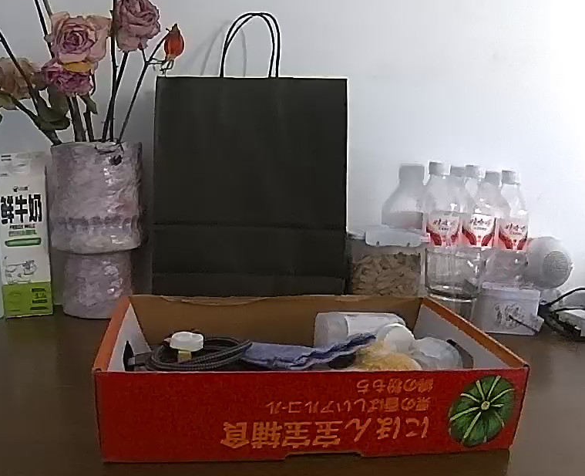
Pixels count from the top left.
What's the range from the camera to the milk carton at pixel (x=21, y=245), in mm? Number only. 730
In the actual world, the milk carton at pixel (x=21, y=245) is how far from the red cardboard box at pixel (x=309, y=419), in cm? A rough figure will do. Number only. 53
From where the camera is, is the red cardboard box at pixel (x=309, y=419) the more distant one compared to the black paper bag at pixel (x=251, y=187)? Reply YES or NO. NO.
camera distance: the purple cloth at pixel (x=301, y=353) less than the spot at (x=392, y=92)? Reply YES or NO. YES.
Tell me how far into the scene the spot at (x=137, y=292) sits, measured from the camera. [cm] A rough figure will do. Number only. 79
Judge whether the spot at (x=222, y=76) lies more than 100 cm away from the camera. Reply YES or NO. NO.
